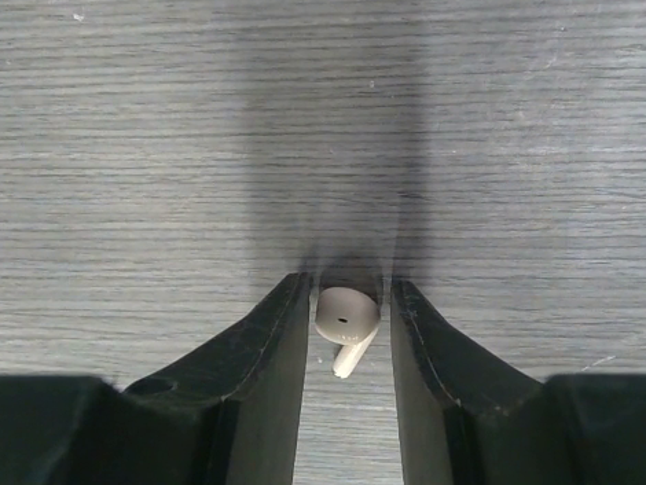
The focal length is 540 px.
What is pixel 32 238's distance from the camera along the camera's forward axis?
157mm

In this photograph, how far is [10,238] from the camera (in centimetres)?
15.8

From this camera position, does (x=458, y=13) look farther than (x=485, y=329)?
No

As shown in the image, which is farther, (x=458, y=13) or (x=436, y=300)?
(x=436, y=300)

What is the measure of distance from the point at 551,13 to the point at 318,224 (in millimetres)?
75

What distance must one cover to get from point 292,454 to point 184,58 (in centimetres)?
9.4

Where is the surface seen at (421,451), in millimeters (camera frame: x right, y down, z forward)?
(15, 31, 80)

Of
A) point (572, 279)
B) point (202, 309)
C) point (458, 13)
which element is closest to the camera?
point (458, 13)

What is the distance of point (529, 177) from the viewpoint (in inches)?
5.10

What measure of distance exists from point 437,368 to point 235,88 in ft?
0.27

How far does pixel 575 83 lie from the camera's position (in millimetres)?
118

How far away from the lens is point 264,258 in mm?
150

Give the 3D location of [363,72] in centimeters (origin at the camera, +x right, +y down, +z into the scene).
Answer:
(0.9, -3.9, 12.3)

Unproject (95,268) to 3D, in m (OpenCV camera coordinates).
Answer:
(-0.066, 0.007, 0.160)

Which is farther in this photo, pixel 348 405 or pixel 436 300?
pixel 348 405

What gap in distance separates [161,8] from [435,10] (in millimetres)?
62

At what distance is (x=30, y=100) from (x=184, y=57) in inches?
1.68

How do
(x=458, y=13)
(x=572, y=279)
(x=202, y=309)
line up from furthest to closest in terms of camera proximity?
1. (x=202, y=309)
2. (x=572, y=279)
3. (x=458, y=13)

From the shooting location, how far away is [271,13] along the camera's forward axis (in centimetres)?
12.0

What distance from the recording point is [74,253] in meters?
0.16

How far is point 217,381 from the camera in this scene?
0.258ft

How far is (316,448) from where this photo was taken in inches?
7.21

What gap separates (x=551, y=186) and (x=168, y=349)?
122mm
